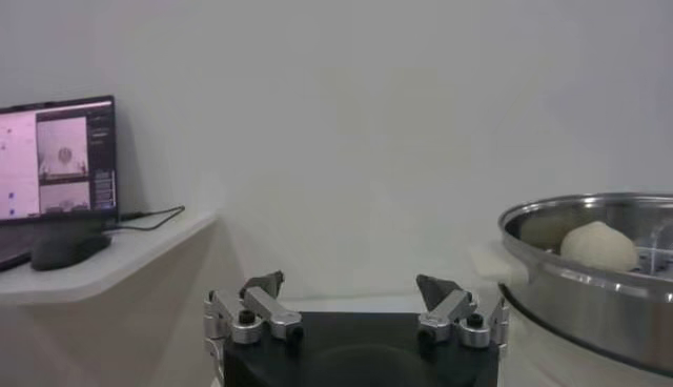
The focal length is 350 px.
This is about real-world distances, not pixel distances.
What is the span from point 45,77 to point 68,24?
4.70 inches

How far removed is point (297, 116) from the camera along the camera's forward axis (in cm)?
68.1

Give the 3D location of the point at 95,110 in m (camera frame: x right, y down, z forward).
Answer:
(-0.481, -0.176, 0.685)

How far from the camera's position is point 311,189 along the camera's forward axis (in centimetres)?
69.9

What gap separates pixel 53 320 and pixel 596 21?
1.278m

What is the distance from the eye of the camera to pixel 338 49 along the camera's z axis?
2.156 ft

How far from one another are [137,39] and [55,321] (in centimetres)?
65.8

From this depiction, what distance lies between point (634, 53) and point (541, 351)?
0.602m

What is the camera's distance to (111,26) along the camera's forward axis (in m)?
0.686

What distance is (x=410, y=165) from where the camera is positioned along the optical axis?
678 mm

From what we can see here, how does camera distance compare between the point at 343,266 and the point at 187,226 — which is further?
the point at 343,266

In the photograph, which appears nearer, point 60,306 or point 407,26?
point 407,26

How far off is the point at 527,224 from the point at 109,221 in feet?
2.359

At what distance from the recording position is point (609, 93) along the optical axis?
63.1cm

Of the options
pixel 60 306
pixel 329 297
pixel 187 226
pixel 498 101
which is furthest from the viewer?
pixel 60 306

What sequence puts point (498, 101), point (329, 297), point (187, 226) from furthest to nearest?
1. point (329, 297)
2. point (498, 101)
3. point (187, 226)

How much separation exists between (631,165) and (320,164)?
0.588m

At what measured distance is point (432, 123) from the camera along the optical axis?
26.15 inches

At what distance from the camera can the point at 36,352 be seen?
81.0 cm

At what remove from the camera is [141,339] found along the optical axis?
77.9 centimetres

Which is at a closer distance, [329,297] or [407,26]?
[407,26]

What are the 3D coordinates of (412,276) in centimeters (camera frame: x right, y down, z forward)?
(15.6, 15.7, 70.8)

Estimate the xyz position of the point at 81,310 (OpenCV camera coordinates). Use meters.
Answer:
(-0.580, 0.253, 0.782)
